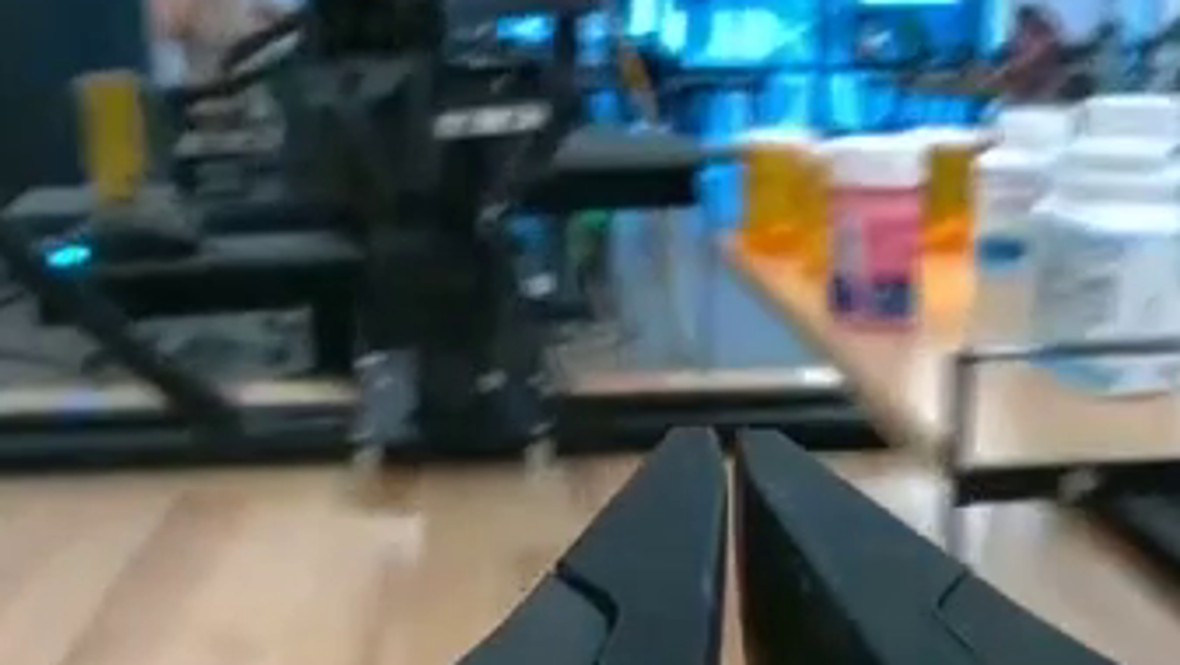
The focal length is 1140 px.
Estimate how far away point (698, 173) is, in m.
1.213
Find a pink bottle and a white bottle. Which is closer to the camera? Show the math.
Pink bottle: at (873, 162), depth ≈ 47.5 cm
White bottle: at (1115, 211), depth ≈ 37.5 cm
Depths: 37.5 < 47.5
Answer: white bottle
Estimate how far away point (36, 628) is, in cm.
51.9
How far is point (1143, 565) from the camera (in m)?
0.582
